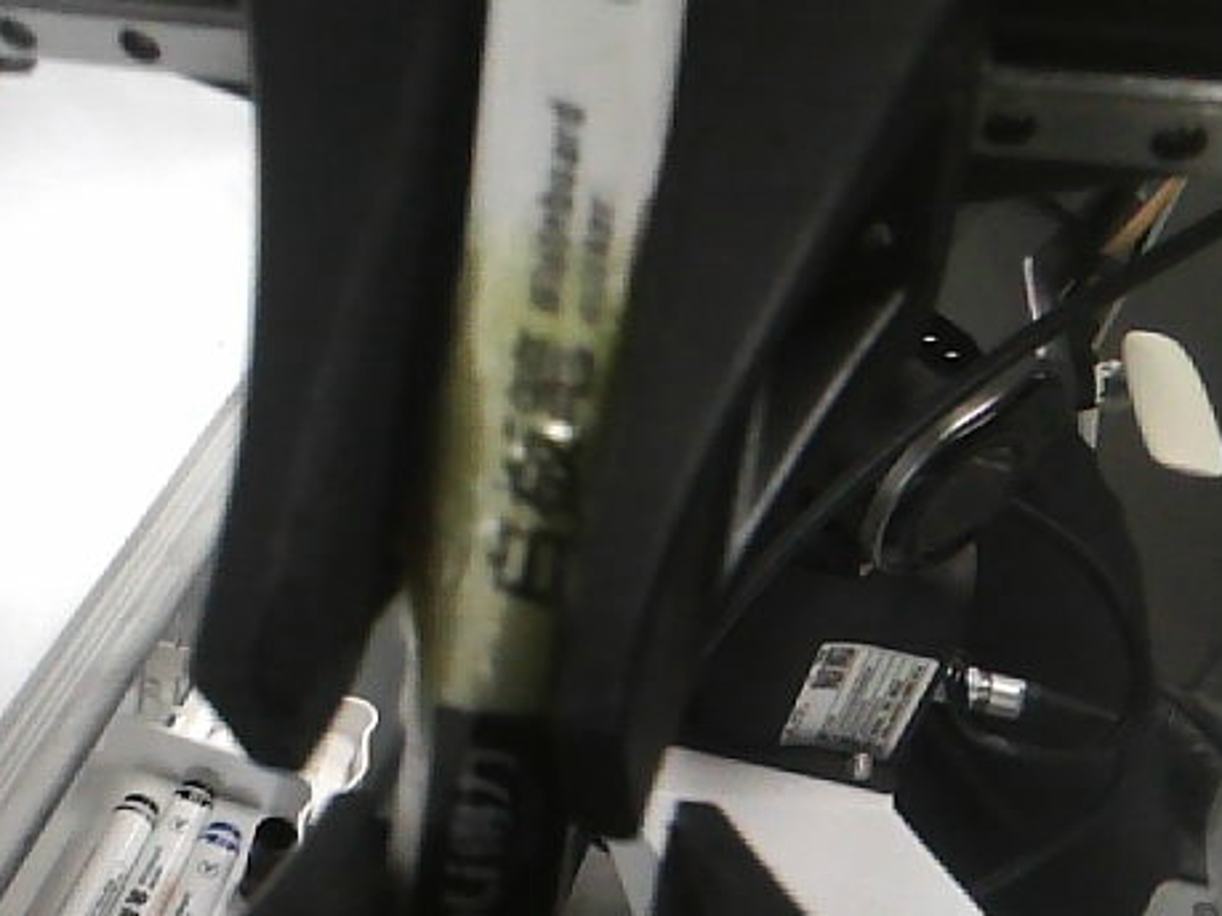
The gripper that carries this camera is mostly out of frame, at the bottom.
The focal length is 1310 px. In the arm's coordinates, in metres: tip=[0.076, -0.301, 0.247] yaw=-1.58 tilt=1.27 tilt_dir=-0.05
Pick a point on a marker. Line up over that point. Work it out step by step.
Marker: at (531, 419)
Going straight down, the gripper lands at: (527, 895)
Gap right in the image ≈ -0.008 m
Gap up in the image ≈ 0.005 m
Image right, in the arm's axes = (cos(yaw), sin(yaw)) = (cos(-1.58), sin(-1.58)) = (-0.009, -1.000)
Image up, in the arm's axes = (-sin(yaw), cos(yaw)) = (1.000, -0.009)
Move = gap right × image right + gap up × image up = -0.008 × (-0.009, -1.000) + 0.005 × (1.000, -0.009) = (0.005, 0.008) m
Goal = tip + move = (0.076, -0.301) + (0.005, 0.008) = (0.081, -0.293) m
Length of the move = √(0.005² + 0.008²) = 0.009 m
Lined up before the move (within 0.02 m)? 0.009 < 0.02, so yes
